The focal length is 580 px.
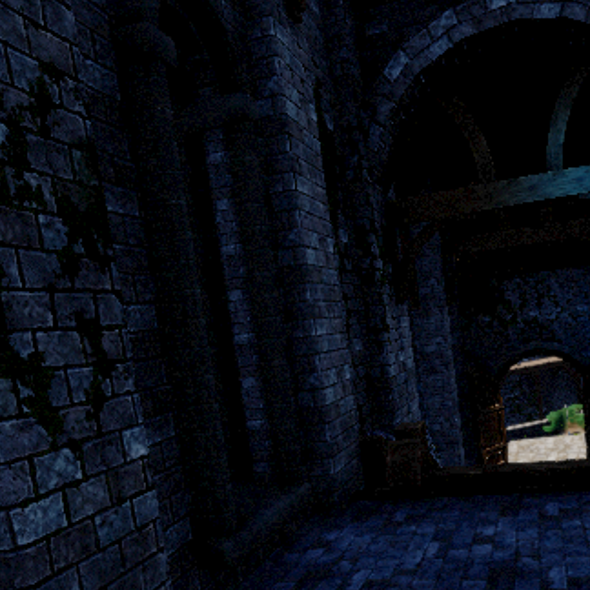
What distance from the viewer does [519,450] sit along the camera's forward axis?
760 inches

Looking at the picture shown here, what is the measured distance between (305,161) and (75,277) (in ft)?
12.7

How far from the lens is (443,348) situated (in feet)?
48.0

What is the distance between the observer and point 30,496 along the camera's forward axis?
2679 mm

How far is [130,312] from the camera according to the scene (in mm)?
4004

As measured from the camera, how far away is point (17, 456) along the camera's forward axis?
2.67 metres

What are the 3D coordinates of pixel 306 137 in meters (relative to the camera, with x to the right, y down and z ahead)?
(0.20, -1.65, 6.81)

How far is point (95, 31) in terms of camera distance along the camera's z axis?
427cm

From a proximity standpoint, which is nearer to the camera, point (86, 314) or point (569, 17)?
point (86, 314)

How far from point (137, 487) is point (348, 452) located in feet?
11.9

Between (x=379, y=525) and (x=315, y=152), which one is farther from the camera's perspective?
(x=315, y=152)

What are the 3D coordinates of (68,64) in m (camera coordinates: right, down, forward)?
(-1.12, -1.14, 3.51)

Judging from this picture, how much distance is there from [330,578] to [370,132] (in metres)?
6.74

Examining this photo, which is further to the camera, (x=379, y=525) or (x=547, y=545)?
(x=379, y=525)

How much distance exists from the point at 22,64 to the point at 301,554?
3991 mm

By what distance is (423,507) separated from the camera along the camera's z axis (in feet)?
18.7

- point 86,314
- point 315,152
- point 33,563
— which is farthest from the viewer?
point 315,152

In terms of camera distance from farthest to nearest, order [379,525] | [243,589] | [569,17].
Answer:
[569,17] > [379,525] > [243,589]

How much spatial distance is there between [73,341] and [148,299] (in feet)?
3.65

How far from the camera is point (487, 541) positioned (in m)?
4.49

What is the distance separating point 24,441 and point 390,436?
6.62 metres

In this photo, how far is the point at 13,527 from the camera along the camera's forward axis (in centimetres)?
259

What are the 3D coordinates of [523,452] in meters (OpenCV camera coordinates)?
(8.06, 5.53, 18.93)
